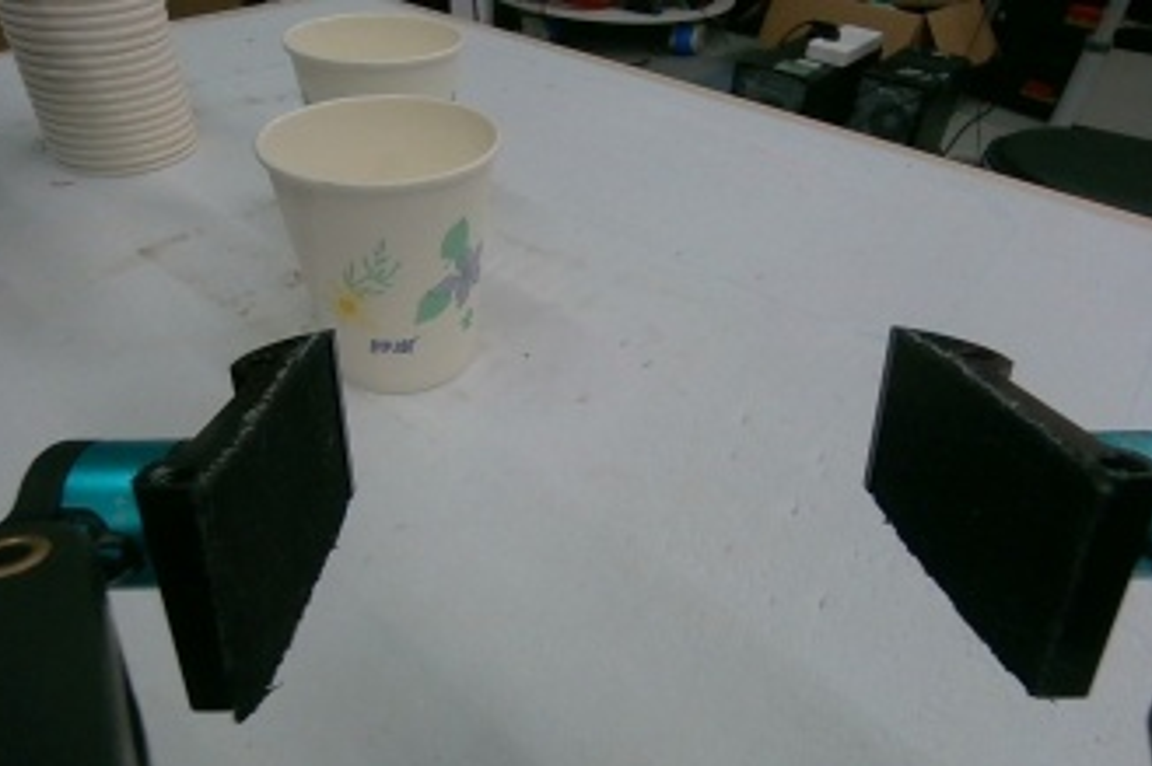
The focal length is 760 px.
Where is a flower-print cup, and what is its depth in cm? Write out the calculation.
Position in the image: (376, 162)
Endpoints: (376, 99), (376, 389)
Apparent size = 389 - 99 = 290 px
Real size ~ 10.1 cm
Depth = focal length * real size / apparent size = 760 * 10.1 / 290 = 26.5 cm
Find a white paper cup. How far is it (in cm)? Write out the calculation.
Position in the image: (334, 64)
Endpoints: (293, 61), (457, 53)
Apparent size = sqrt((457 - 293)**2 + (61 - 53)**2) = 164 px
Real size ~ 6.4 cm
Depth = focal length * real size / apparent size = 760 * 6.4 / 164 = 29.7 cm
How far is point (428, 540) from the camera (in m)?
0.216
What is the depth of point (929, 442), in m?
0.098
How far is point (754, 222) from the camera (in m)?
0.372
